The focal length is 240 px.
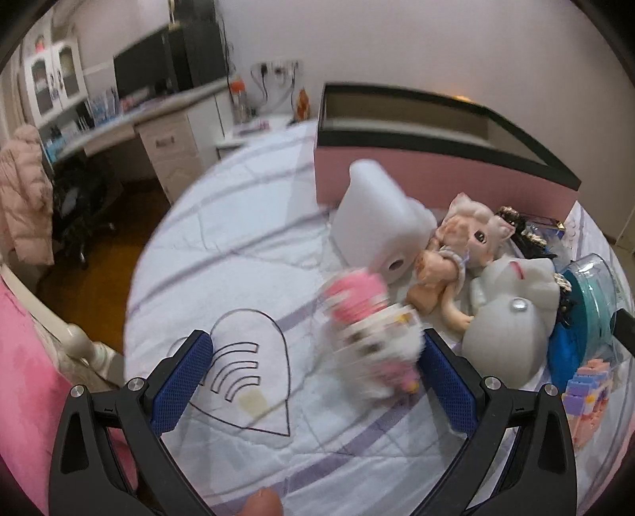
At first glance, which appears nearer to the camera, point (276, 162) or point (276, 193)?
point (276, 193)

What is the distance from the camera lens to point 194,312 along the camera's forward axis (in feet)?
0.405

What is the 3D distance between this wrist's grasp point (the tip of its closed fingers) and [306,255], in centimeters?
4.2

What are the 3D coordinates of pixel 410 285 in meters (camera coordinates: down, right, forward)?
(0.014, 0.056, 0.130)

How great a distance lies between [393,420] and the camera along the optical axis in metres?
0.083

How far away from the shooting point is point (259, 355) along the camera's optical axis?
0.107 metres

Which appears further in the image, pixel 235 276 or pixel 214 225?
pixel 214 225

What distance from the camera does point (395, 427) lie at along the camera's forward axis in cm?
8.1

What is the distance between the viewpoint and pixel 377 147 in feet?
0.483

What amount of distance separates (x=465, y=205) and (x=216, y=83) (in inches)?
48.71

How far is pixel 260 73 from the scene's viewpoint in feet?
3.342

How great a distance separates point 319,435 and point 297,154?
0.807 feet

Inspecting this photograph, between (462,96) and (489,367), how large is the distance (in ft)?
4.831

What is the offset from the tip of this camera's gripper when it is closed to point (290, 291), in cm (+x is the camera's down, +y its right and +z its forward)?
(-1.9, -1.1, 0.1)

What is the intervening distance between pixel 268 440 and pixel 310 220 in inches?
5.40

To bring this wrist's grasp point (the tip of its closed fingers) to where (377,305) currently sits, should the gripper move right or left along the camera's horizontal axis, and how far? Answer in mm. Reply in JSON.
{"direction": "right", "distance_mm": 26}

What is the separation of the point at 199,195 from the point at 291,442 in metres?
0.204

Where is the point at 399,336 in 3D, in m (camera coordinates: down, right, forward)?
(0.028, 0.033, 0.084)

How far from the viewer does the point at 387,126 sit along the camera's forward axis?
11.66 inches

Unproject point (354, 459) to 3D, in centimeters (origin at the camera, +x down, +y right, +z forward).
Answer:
(8.0, 1.7, 7.4)

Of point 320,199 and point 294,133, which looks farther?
point 294,133

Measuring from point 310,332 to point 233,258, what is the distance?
0.069 meters

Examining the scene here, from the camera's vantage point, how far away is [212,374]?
0.330ft

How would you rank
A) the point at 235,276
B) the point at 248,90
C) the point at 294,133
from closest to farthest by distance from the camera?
the point at 235,276 < the point at 294,133 < the point at 248,90

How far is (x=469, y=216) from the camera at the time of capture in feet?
0.391

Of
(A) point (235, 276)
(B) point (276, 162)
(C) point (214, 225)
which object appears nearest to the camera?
(A) point (235, 276)

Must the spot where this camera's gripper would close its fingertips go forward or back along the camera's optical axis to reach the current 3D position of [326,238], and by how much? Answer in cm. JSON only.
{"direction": "forward", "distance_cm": 2.7}
